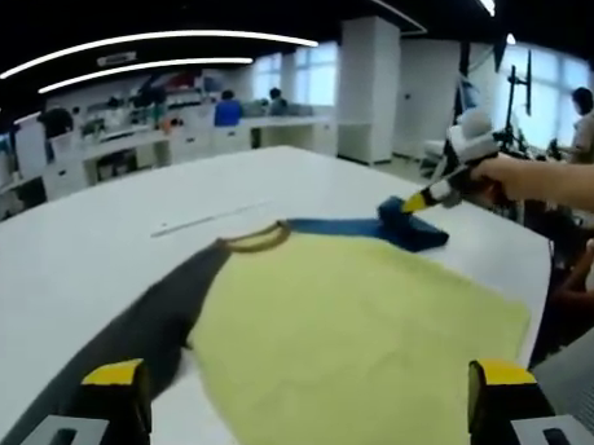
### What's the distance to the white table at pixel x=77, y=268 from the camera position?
361 mm

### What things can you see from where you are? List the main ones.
Garment, table, hand-held gripper, arm, people, counters, pillar, windows, ceiling lights

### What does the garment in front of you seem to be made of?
Soft fabric

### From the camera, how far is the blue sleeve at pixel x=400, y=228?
442 mm

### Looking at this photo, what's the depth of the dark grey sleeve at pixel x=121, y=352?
225 mm

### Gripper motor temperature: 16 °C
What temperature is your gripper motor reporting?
My gripper motor is reporting 16 °C.

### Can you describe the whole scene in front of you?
A long-sleeved garment with a yellow-green body, one dark sleeve and one blue sleeve is spread out on a big white table. On the right, a hand holds a gripper-like device with a yellow tip at the blue sleeve. Behind the table is a bright room with counters, windows and several people.

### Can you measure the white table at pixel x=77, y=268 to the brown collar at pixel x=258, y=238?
336 mm

